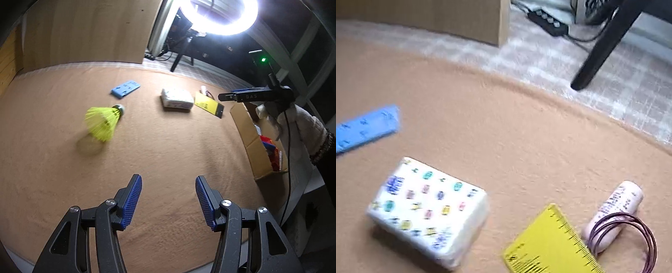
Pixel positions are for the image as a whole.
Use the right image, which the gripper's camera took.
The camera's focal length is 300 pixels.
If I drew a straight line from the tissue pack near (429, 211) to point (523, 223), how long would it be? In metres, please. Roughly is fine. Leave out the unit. 0.07
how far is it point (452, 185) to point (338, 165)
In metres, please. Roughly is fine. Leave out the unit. 0.14
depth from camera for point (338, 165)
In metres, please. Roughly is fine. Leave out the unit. 0.26
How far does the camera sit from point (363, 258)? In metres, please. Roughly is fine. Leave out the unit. 0.20
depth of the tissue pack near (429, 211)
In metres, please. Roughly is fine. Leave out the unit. 0.19
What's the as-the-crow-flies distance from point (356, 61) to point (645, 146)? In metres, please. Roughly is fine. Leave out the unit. 0.38
